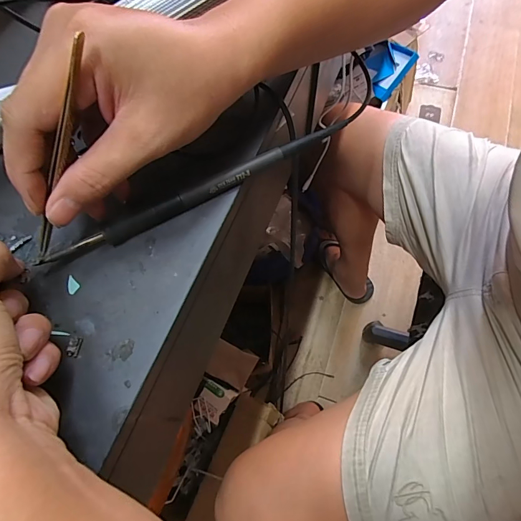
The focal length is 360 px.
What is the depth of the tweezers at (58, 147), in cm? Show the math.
Edge pixels: (83, 35), (39, 264)
Real size across the line of sight ≈ 12.2 cm
Size in the image = √((83 - 39)² + (264 - 35)²) = 233 px
Depth = focal length × real size / size in the image = 360 × 12.2 / 233 = 18.8 cm
